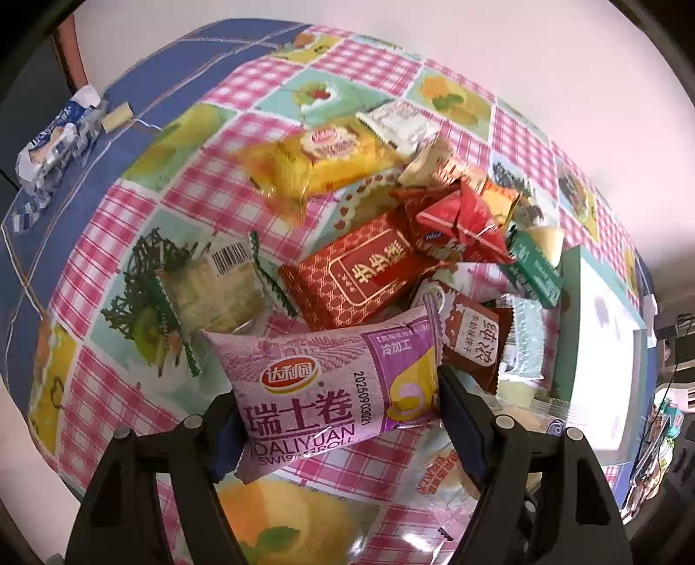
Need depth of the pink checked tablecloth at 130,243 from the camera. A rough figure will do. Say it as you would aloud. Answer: Fifteen centimetres.
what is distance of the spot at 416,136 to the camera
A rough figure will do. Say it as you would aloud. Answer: Twenty centimetres.
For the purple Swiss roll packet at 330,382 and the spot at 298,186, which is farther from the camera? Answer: The spot at 298,186.
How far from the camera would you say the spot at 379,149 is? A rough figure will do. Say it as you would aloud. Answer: Sixteen centimetres.
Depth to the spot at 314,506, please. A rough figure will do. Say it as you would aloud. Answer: Thirteen centimetres.
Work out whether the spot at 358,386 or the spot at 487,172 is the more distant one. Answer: The spot at 487,172.
